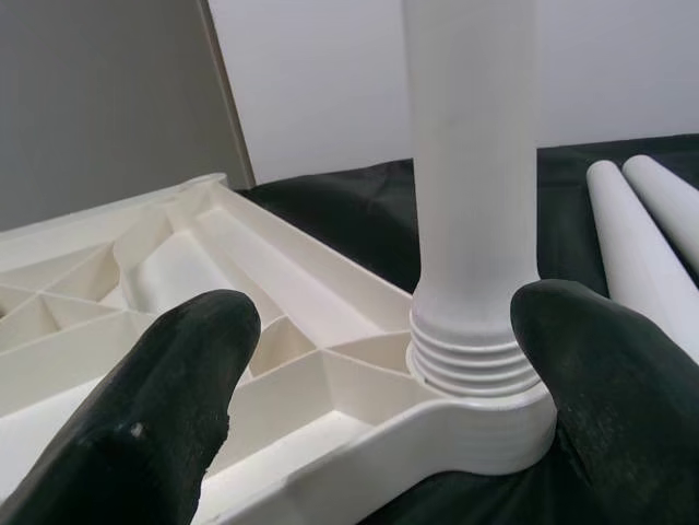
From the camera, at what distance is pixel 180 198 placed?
0.442 meters

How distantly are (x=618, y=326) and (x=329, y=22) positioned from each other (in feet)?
1.556

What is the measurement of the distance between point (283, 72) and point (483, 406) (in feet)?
1.501

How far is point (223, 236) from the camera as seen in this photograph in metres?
0.372

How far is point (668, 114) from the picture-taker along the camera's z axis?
414 millimetres

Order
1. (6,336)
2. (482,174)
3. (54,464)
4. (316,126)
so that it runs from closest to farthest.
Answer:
(54,464) < (482,174) < (6,336) < (316,126)

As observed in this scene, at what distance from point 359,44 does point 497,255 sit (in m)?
0.404

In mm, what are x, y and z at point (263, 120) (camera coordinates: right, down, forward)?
(-103, -162, 525)

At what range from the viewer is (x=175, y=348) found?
70 mm

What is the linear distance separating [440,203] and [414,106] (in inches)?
1.11

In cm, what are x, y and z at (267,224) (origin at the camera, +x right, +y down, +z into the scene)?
(-6.4, -2.5, 34.0)

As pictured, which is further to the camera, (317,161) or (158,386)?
(317,161)

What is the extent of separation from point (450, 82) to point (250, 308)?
2.95 inches

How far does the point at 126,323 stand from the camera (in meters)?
0.213

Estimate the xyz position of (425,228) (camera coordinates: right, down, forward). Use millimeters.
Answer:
(23, -9, 136)

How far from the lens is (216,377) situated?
7.8cm

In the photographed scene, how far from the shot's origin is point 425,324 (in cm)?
14.5

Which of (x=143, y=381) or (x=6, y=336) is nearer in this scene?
(x=143, y=381)

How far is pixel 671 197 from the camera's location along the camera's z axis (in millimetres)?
241

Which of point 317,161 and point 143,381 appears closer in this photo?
point 143,381

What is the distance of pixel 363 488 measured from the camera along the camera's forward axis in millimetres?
132

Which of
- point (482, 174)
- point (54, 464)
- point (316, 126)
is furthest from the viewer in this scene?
point (316, 126)

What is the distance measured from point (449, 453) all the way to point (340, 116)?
42.0 centimetres
